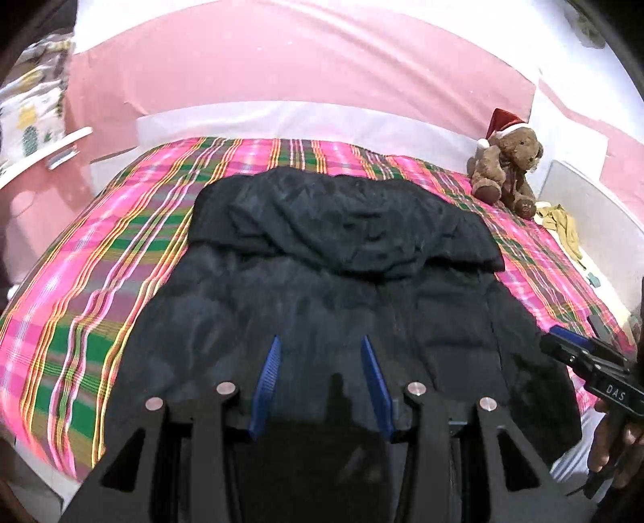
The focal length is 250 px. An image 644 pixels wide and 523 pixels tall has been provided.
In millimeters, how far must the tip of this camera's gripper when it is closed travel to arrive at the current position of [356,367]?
71

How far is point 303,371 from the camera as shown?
177mm

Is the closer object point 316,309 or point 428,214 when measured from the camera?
point 316,309

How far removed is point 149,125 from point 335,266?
3.244 ft

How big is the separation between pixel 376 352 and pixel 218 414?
0.06 meters

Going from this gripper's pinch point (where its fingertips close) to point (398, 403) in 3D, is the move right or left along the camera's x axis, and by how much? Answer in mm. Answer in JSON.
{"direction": "right", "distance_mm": 24}

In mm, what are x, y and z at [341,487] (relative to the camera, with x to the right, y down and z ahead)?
(15, 138, 116)

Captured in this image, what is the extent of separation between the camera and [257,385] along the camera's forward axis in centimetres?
7.6

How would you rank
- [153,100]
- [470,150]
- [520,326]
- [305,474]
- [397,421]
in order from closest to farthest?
[397,421] → [305,474] → [520,326] → [153,100] → [470,150]

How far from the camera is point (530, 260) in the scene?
18.52 inches

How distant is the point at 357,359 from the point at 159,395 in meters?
0.16

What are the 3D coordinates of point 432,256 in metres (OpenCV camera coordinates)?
(0.160, -0.028, 0.320)

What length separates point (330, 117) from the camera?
765 mm

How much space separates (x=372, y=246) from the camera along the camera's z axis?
0.28 meters

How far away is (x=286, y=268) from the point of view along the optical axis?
0.879ft

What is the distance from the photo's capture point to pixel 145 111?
0.63 m

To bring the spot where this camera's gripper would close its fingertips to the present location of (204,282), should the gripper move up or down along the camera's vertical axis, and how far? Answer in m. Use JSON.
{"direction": "up", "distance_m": 0.028}

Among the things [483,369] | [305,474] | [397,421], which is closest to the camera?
[397,421]

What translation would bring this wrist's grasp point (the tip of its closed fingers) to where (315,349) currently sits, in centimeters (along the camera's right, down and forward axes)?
(-0.2, 2.4, 6.1)

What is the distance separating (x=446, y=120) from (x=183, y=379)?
111.7 centimetres

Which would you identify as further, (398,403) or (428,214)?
(428,214)

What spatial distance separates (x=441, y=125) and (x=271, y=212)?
2.974ft

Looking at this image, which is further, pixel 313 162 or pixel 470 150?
pixel 470 150

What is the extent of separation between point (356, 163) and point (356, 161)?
0.02 metres

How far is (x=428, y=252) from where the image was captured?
31.3cm

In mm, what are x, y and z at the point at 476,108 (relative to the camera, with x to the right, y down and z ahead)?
(669, -707, 701)

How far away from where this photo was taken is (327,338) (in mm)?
201
